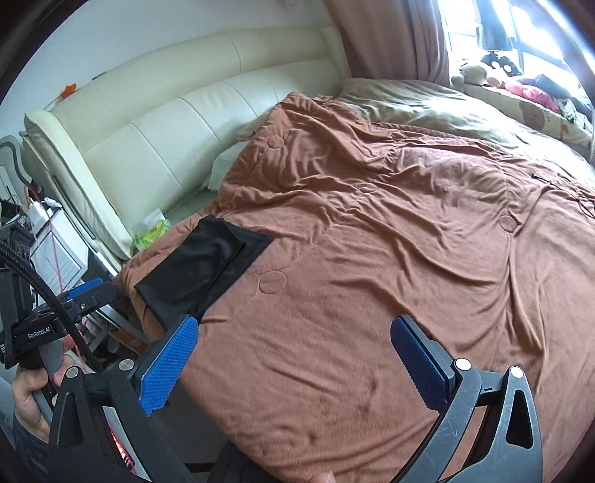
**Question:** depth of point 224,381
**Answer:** about 27.4cm

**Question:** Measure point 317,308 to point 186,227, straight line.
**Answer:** about 42.2cm

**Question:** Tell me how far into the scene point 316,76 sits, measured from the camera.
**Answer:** about 110.6cm

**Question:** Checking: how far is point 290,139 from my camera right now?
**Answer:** about 59.9cm

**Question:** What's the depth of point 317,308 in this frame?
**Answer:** about 32.7cm

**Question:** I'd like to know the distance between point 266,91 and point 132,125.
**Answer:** about 61.8cm

